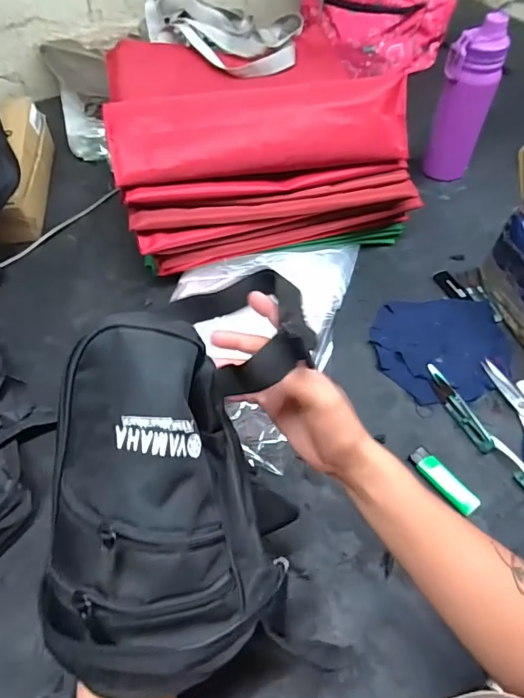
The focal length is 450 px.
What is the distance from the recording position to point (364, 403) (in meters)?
0.541

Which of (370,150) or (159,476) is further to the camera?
(370,150)

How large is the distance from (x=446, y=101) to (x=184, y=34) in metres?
0.445

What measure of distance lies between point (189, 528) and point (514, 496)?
37.4cm

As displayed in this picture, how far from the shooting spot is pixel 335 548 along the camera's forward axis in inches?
17.64

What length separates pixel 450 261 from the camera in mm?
684

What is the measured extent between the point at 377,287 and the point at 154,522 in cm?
49.6

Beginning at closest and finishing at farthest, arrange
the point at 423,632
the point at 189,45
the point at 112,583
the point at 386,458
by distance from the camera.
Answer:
the point at 112,583
the point at 386,458
the point at 423,632
the point at 189,45

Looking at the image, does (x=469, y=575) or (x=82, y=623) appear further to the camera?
(x=469, y=575)

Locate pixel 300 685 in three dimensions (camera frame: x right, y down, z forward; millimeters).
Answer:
(33, 288, 383)

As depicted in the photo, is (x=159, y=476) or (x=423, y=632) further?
(x=423, y=632)

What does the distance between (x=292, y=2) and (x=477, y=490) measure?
3.712ft

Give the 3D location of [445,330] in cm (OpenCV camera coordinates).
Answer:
(24.2, -2.4, 59.4)

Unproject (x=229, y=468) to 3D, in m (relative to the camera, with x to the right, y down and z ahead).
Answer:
(-0.024, 0.086, 0.325)

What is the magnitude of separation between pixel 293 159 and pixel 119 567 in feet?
1.644

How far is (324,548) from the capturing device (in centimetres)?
44.8

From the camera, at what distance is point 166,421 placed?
275 mm

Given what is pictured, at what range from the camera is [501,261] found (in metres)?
0.603

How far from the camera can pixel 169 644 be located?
27.2 cm

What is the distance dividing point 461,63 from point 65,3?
31.07 inches

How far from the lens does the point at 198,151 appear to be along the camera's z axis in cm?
54.8

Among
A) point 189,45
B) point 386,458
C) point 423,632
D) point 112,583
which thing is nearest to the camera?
point 112,583

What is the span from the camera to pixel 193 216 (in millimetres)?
590
